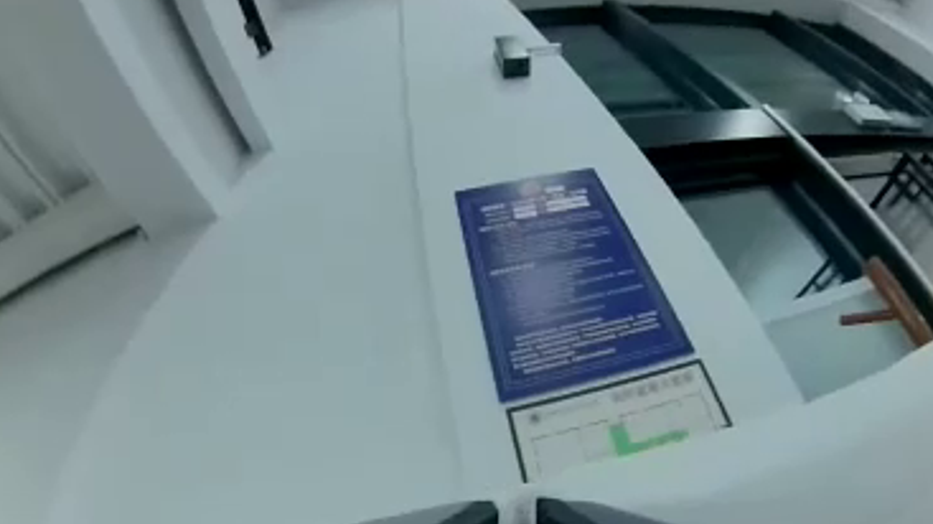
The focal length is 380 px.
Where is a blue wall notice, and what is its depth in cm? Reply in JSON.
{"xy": [568, 296], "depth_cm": 61.3}
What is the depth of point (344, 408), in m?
0.534
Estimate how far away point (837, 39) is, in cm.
268.7
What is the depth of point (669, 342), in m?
0.562
